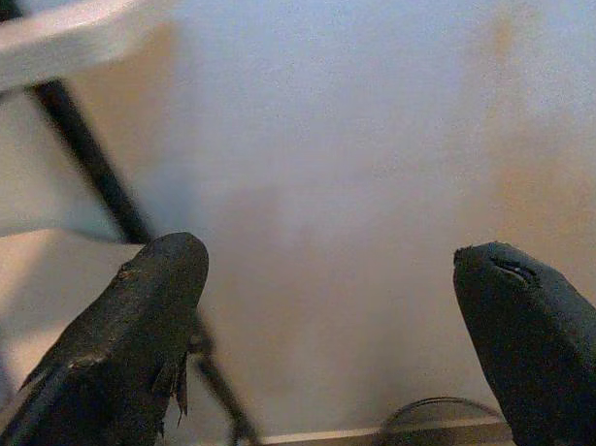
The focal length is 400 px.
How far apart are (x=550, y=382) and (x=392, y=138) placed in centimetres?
31.3

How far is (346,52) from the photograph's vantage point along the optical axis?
0.309 metres

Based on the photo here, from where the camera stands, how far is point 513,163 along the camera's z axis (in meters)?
0.376

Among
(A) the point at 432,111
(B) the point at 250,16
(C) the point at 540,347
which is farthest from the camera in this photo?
(A) the point at 432,111

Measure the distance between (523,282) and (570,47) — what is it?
324 mm

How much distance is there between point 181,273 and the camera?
81 millimetres

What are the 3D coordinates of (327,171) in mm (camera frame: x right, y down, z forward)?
(28, -49, 381)

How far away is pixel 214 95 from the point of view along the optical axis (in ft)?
1.067

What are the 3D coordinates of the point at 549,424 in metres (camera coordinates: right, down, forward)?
(0.042, 0.034, 0.066)

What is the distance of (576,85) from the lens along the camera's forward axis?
32.8 cm

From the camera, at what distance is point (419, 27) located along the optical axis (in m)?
0.298

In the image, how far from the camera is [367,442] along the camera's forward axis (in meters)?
0.804

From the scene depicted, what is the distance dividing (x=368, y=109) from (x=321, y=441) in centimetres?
73.6

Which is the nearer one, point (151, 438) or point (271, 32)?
point (151, 438)

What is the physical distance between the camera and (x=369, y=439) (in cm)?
79.9

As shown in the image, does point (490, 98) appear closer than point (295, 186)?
Yes

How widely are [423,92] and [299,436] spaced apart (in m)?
0.746

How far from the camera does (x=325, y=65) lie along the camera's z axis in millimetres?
314

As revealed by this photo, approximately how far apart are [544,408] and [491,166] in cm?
35.3

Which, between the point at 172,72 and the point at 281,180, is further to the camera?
the point at 281,180

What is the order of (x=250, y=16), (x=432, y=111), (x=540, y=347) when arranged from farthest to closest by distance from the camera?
(x=432, y=111), (x=250, y=16), (x=540, y=347)

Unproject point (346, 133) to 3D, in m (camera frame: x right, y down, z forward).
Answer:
(0.042, -0.079, 0.354)
